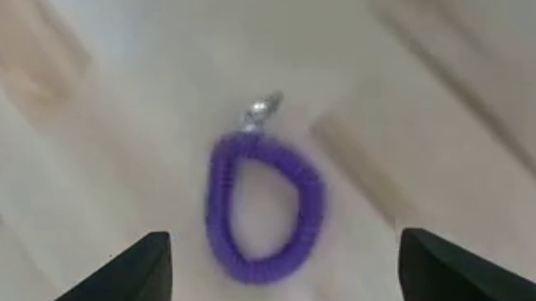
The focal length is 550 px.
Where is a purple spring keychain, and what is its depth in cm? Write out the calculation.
Position in the image: (244, 144)
Edges: (228, 136), (294, 270)
Apparent size = sqrt((294 - 228)**2 + (270 - 136)**2) = 149 px
Physical size ~ 5.3 cm
Depth = focal length * physical size / apparent size = 550 * 5.3 / 149 = 19.6 cm
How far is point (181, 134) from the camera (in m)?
0.210
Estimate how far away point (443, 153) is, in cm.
17.5
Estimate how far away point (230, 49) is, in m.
0.199
